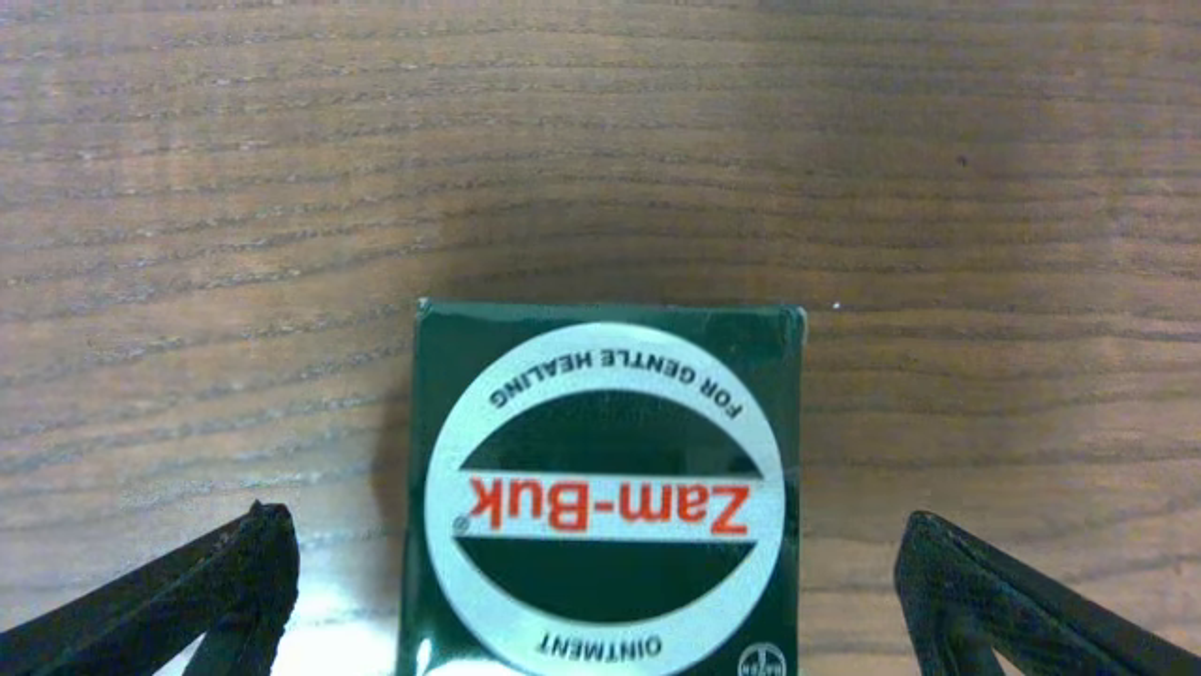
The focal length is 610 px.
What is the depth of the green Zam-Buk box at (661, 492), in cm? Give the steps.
Physical size ≈ 6.0 cm
Opposite edges: (410, 487), (798, 496)
Size in the image = sqrt((798 - 410)^2 + (496 - 487)^2) = 388 px
Depth = focal length * physical size / size in the image = 610 * 6.0 / 388 = 9.4 cm
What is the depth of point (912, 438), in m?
0.123
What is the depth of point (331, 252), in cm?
12.0
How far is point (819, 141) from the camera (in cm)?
12.5
